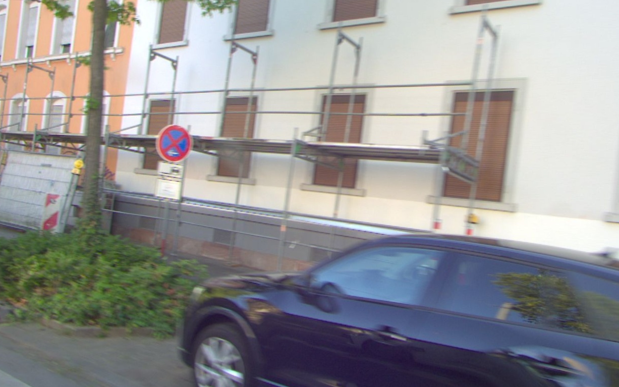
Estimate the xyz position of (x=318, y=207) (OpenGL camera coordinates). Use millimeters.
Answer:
(190, -271, -10037)

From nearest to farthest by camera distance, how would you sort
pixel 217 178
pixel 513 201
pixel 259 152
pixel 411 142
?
pixel 513 201
pixel 411 142
pixel 259 152
pixel 217 178

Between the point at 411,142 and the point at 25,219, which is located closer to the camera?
the point at 411,142

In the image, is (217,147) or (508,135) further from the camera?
(217,147)

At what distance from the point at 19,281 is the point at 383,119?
620cm

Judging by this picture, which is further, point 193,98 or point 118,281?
point 193,98

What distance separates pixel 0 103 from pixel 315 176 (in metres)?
14.2

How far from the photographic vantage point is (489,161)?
8.03 m

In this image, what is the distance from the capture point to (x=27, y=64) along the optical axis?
15.3 metres

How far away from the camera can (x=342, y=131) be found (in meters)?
9.83

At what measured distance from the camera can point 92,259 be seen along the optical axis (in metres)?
6.88

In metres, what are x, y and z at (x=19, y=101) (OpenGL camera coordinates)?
(-9.81, 2.99, -18.10)

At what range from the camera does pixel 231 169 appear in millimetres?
11634

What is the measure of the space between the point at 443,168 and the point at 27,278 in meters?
6.24

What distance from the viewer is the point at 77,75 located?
15.9 m

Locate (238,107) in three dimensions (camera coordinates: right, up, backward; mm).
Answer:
(-1581, 1879, -11671)

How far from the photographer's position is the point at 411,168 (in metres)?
8.87

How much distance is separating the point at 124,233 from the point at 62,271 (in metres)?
7.77

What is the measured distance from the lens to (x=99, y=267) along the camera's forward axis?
6606 mm

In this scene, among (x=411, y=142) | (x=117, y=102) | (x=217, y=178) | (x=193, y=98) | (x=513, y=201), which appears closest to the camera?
(x=513, y=201)

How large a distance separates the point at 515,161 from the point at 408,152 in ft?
5.89

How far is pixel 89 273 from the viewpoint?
6206 mm

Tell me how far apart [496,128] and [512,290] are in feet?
15.6
